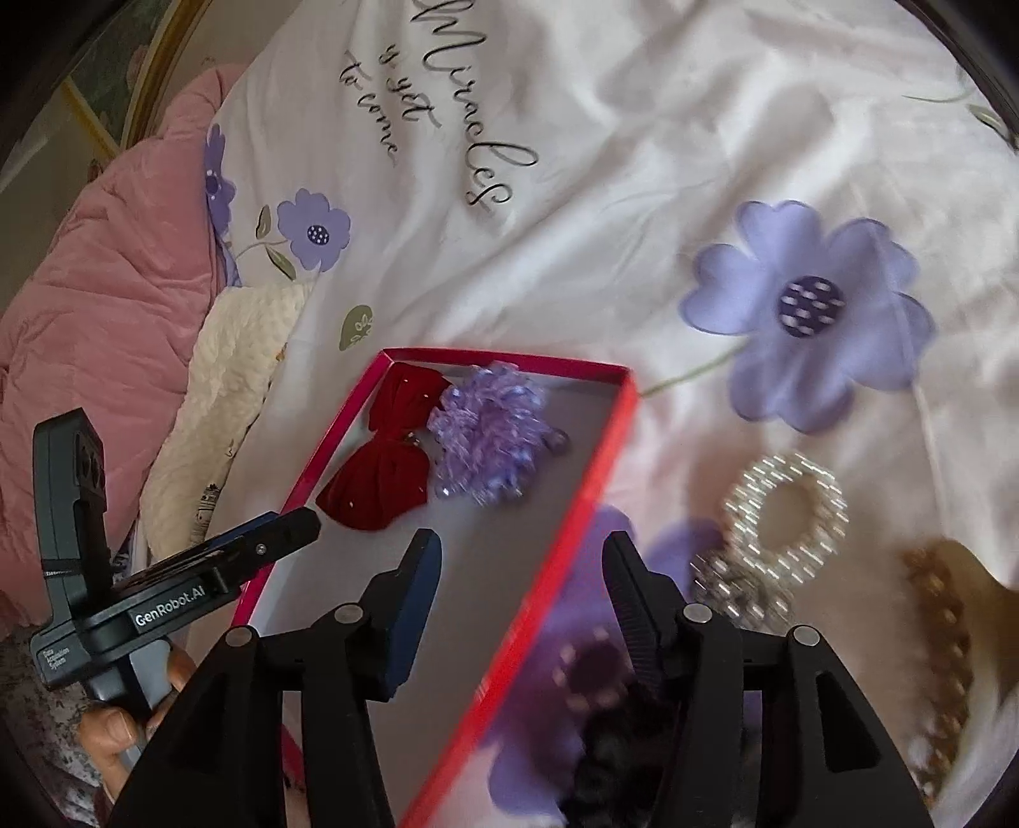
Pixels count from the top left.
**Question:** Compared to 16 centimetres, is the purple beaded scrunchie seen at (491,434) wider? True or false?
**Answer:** False

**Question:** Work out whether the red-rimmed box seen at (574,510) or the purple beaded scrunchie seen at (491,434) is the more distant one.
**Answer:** The purple beaded scrunchie

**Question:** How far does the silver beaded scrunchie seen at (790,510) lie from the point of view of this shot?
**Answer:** 14.1 centimetres

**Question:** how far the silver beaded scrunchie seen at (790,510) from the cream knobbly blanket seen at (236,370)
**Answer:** 60.4 centimetres

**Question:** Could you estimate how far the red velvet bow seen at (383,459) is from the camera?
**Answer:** 24.7 centimetres

